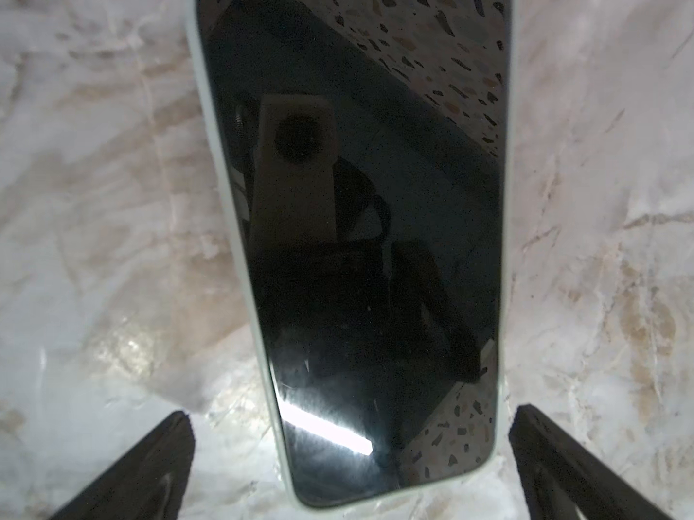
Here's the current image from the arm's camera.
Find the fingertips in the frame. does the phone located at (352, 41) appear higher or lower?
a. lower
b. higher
b. higher
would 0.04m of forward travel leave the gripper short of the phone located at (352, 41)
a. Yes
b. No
b. No
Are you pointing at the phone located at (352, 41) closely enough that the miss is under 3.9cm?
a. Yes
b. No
b. No
